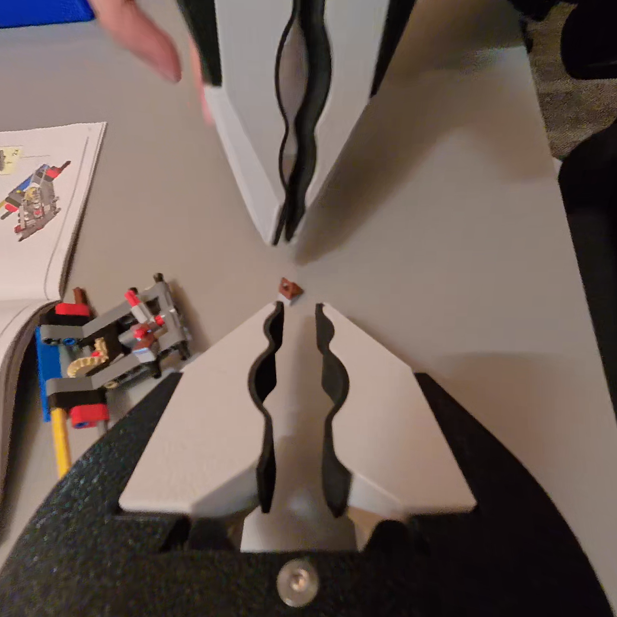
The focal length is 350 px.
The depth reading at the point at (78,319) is 185 millimetres.
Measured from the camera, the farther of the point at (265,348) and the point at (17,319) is the point at (17,319).
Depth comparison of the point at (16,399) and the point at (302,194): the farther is the point at (16,399).
